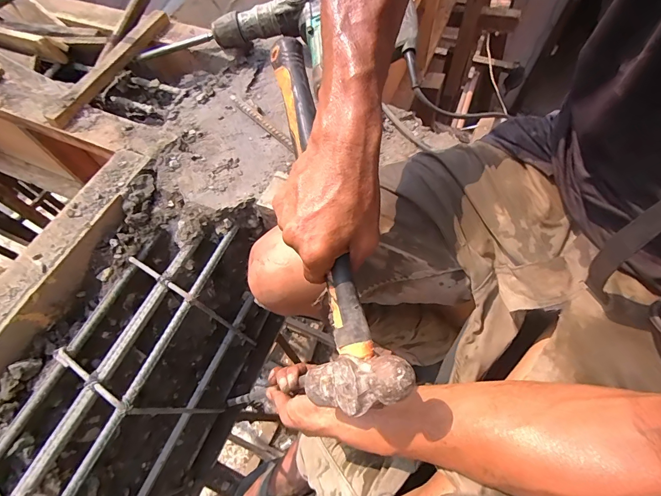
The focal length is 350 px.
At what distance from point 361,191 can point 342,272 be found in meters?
0.071

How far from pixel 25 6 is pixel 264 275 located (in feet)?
2.906

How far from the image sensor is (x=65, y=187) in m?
1.034

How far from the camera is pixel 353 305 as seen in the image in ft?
0.959

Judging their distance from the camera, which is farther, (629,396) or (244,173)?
(244,173)

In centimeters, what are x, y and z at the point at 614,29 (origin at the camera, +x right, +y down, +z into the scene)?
(17.6, -13.5, 21.8)

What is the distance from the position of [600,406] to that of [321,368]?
0.208 metres

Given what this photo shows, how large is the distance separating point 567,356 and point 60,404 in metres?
0.623

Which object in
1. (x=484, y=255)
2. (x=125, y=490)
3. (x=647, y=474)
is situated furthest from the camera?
(x=125, y=490)

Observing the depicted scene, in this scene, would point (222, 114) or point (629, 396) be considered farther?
point (222, 114)

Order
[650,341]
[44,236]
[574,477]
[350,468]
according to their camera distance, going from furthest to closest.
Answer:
[44,236], [350,468], [650,341], [574,477]

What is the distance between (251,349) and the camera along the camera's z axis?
30.19 inches

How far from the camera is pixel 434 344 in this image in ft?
2.114

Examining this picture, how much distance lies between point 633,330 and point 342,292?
235mm

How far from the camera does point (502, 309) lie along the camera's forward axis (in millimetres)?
381

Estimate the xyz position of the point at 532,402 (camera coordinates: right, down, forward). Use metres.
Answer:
(0.154, 0.117, 0.268)

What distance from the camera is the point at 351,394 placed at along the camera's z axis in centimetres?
26.7

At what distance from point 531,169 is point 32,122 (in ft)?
2.702

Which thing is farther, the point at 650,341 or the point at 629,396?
the point at 650,341

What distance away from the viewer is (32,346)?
1.578 ft

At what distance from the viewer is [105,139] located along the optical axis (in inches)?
23.68

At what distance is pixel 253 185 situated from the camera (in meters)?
0.550

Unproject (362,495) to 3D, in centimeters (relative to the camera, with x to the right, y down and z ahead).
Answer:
(3.5, 27.2, 38.7)
